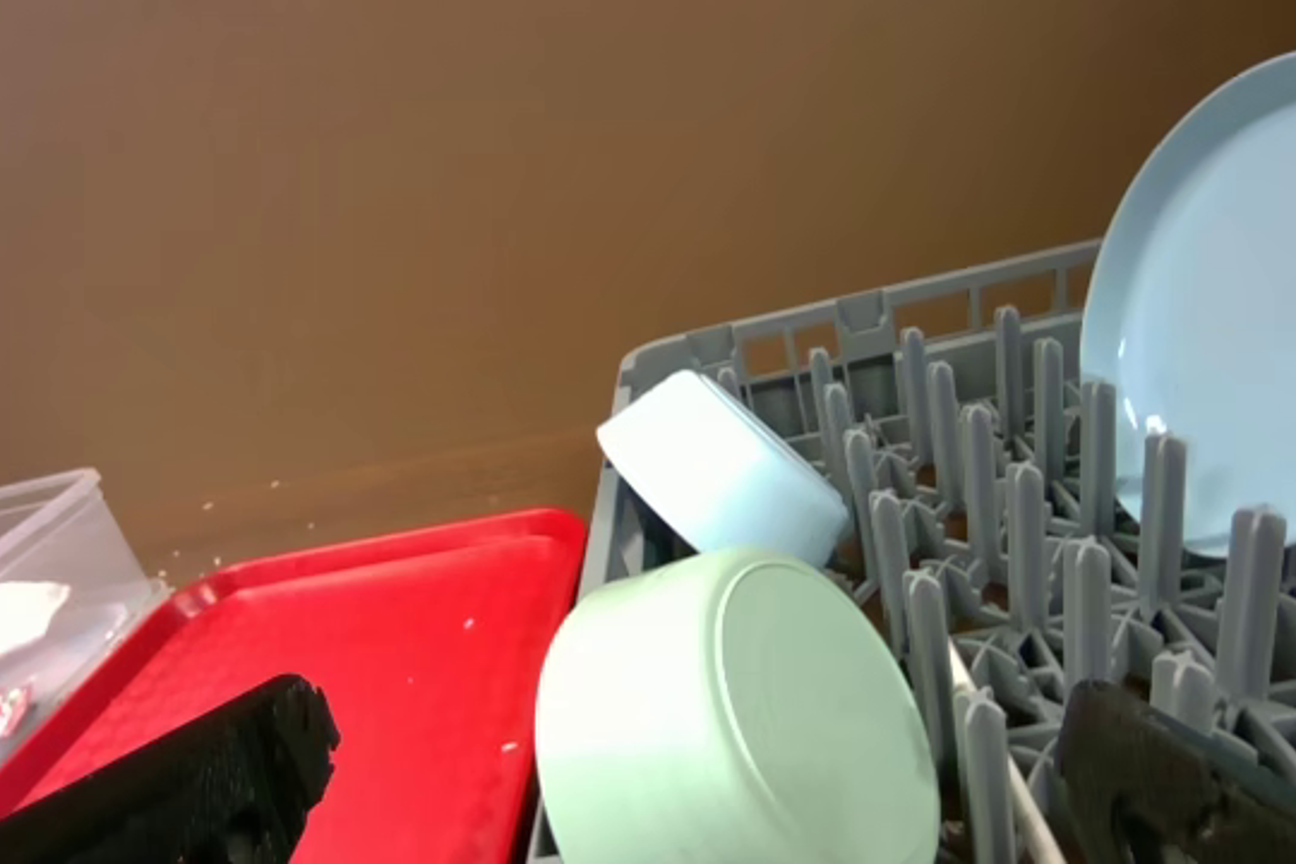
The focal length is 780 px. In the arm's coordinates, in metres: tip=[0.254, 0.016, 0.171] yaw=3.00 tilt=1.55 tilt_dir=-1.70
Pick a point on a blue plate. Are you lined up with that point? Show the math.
Blue plate: pixel (1275, 313)
Where the gripper would land if lowered straight down: below the picture
Offset right in the picture ≈ 0.217 m
Offset up in the picture ≈ 0.225 m
Picture right, in the arm's axes = (cos(yaw), sin(yaw)) = (cos(3.00), sin(3.00)) = (-0.990, 0.141)
Picture up, in the arm's axes = (-sin(yaw), cos(yaw)) = (-0.141, -0.990)
Move = offset right · picture right + offset up · picture up = 0.217 · (-0.990, 0.141) + 0.225 · (-0.141, -0.990) = (-0.247, -0.192) m
Goal = tip + move = (0.254, 0.016) + (-0.247, -0.192) = (0.007, -0.176) m
Length of the move = √((-0.247)² + (-0.192)²) = 0.313 m
Lined up (within 0.02 m)? 0.313 ≥ 0.02, so no
